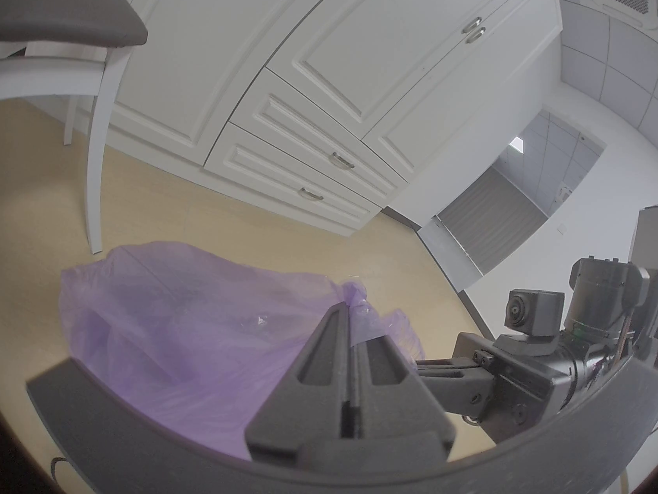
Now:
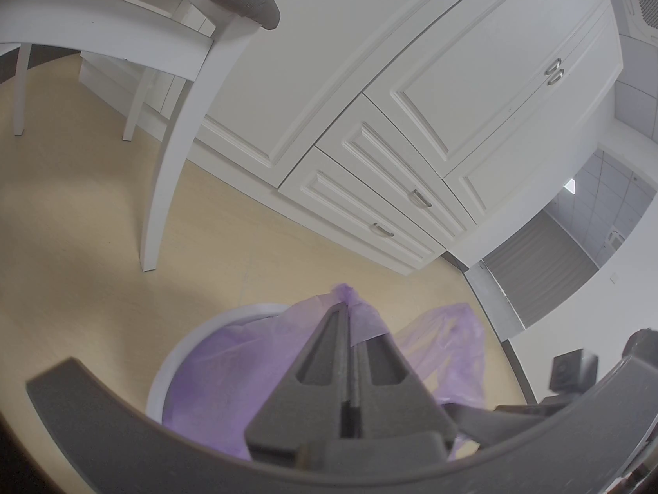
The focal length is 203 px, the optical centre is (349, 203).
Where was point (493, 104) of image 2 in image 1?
[404, 64]
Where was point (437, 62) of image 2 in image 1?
[337, 29]
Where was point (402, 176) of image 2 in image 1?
[318, 141]
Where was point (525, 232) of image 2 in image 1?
[478, 190]
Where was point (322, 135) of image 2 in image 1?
[234, 111]
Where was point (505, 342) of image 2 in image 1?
[461, 292]
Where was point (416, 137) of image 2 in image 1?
[325, 102]
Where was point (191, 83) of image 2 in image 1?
[96, 97]
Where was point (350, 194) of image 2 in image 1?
[272, 163]
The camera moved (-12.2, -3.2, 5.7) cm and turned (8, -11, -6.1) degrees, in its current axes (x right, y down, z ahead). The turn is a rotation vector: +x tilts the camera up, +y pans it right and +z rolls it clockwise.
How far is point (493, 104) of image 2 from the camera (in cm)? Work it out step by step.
Match in image 1: (404, 64)
Lens distortion: too large to triangulate
Estimated depth: about 51.1 cm
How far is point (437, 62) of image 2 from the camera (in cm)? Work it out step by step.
Match in image 1: (337, 29)
Lens distortion: too large to triangulate
Estimated depth: about 42.9 cm
